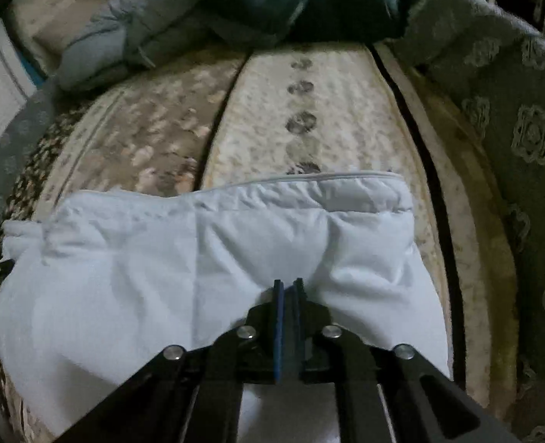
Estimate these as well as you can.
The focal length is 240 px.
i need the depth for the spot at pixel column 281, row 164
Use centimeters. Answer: approximately 30 cm
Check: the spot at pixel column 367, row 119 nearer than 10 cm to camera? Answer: no
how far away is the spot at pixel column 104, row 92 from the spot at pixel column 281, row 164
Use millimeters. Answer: approximately 845 mm
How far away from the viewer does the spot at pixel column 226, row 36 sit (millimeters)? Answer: approximately 480 mm
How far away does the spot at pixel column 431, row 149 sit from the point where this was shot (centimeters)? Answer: approximately 25 cm
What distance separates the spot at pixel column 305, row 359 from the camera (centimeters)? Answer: approximately 7 cm
